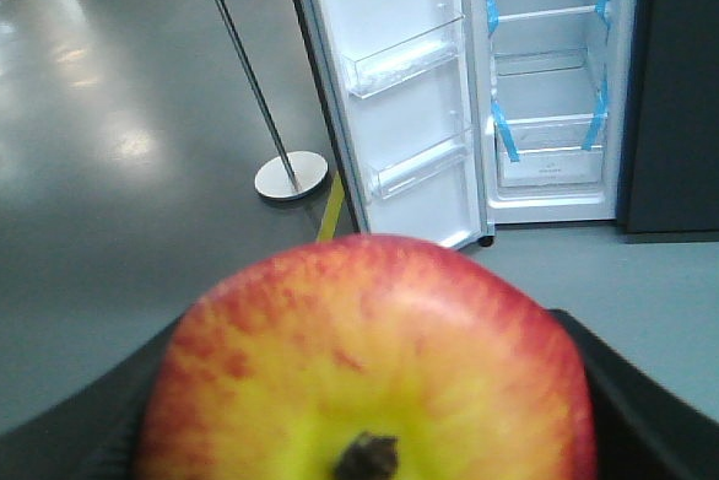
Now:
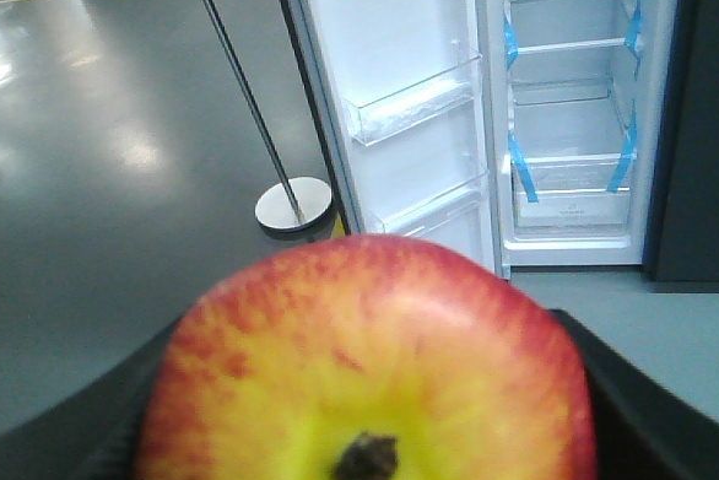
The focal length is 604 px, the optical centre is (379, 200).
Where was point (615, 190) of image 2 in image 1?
[589, 148]
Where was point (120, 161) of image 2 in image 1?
[116, 144]
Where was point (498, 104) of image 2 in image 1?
[481, 67]
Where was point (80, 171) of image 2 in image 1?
[82, 151]
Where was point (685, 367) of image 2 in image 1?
[653, 305]
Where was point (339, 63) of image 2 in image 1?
[337, 21]
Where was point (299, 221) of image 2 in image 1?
[297, 190]
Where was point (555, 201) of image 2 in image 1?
[535, 161]
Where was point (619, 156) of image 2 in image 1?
[592, 116]
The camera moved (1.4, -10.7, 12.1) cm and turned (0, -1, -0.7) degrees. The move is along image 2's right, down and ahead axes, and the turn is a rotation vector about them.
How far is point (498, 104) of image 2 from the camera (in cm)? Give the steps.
In image 1: (481, 67)
Lens distortion: small
Without the rotation = (481, 67) rotated by (0, 1, 0.7) degrees = (494, 68)
Shift in y = 68 - 104 = -36 px
Pixels from centre = 68 - 200 = -132 px
Depth = (focal length · move down - pixels from centre · move ahead) / shift = (604 · (-10.7) - (-132) · 12.1) / (-36) = (-6462.8 - (-1597.2)) / (-36) = -4865.6 / (-36) = 135.2 cm
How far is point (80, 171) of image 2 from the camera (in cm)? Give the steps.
In image 1: (82, 151)
Lens distortion: small
Without the rotation = (82, 151) rotated by (0, 1, 0.7) degrees = (96, 148)
Shift in y = 148 - 171 = -23 px
Pixels from centre = 148 - 200 = -52 px
Depth = (focal length · move down - pixels from centre · move ahead) / shift = (604 · (-10.7) - (-52) · 12.1) / (-23) = (-6462.8 - (-629.2)) / (-23) = -5833.6 / (-23) = 253.6 cm
